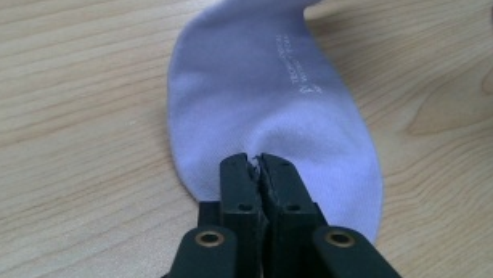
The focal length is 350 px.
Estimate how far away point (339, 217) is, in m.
0.098
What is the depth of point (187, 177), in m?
0.117
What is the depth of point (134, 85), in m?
0.142
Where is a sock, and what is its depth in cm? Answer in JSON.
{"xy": [262, 100], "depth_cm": 13.2}
